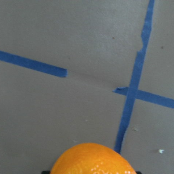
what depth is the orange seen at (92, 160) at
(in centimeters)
13.6 cm

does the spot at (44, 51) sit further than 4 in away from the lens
yep

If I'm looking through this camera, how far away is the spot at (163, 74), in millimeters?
189 mm

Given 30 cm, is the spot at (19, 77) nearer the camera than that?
yep

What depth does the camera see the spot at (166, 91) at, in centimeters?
18.9 cm

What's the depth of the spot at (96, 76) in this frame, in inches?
7.1 in

